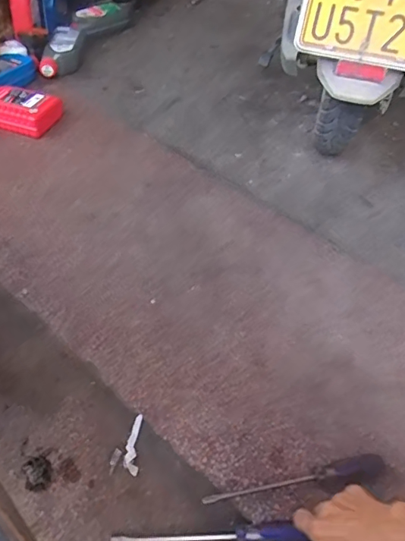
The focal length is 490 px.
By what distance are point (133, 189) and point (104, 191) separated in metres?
0.060

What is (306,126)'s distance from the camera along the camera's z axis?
1200 mm

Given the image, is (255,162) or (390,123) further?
(390,123)

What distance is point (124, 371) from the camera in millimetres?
718

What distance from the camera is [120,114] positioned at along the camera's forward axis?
118.2cm

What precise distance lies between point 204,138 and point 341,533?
0.868m

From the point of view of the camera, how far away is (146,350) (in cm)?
73.9

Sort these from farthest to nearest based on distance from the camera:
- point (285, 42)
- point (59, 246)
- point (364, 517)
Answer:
point (285, 42) > point (59, 246) > point (364, 517)

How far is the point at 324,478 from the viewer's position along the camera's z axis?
625 mm

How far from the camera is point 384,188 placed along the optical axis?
1.103 m

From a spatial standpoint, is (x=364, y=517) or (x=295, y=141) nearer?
(x=364, y=517)

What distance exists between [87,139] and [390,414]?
814 mm

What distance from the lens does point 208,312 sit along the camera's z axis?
2.641 feet

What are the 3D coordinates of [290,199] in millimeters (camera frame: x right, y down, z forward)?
(184, -149, 1033)

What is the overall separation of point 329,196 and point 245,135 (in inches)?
10.56

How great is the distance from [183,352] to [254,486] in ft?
0.681

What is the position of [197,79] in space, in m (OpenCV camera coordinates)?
(-0.013, -0.520, 1.310)

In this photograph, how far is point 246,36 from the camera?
5.249ft

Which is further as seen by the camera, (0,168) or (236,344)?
(0,168)

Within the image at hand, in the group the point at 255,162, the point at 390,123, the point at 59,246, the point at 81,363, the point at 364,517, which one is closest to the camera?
the point at 364,517

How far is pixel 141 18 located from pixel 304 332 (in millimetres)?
1269

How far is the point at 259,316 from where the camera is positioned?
31.96 inches

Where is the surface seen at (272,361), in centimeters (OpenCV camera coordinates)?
(10.7, 13.9, 76.1)
